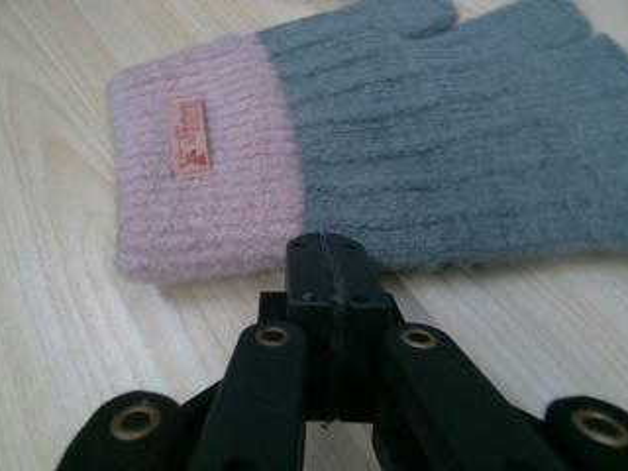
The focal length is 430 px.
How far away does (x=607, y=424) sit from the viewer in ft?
0.187

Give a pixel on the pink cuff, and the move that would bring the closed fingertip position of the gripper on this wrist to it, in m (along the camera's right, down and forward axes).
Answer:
(201, 152), offset (-0.033, -0.032, 0.013)

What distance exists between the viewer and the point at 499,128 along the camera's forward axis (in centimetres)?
10.5

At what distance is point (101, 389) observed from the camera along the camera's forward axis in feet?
0.360

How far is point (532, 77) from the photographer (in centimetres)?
12.3

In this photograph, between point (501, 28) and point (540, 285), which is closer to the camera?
point (540, 285)

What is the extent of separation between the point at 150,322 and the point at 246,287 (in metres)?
0.029

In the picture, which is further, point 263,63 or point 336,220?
point 263,63

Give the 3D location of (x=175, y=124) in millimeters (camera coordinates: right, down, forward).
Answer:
(-43, -35, 130)

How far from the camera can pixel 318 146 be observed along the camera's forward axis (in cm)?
10.8

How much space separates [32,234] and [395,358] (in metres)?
0.124

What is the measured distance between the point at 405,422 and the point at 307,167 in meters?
0.062

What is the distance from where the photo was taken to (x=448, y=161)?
0.333 feet

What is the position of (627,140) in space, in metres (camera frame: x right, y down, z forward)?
(0.085, -0.026, 0.124)

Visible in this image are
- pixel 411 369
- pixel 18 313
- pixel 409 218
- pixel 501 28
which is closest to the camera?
pixel 411 369

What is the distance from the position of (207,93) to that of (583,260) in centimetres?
11.8

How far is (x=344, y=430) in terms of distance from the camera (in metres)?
0.086

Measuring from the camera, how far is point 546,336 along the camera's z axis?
10.8 centimetres
